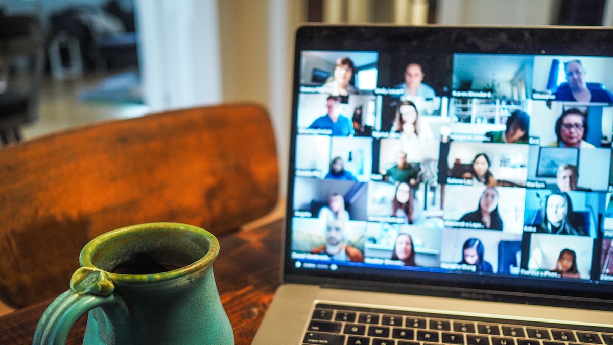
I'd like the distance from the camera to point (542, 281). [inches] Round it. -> 22 inches.
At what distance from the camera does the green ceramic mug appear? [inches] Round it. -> 16 inches.
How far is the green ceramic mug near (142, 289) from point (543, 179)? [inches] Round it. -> 13 inches.
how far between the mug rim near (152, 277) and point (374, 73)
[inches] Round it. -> 11 inches.
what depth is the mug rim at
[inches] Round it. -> 16 inches.
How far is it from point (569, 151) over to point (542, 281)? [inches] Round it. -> 4 inches.
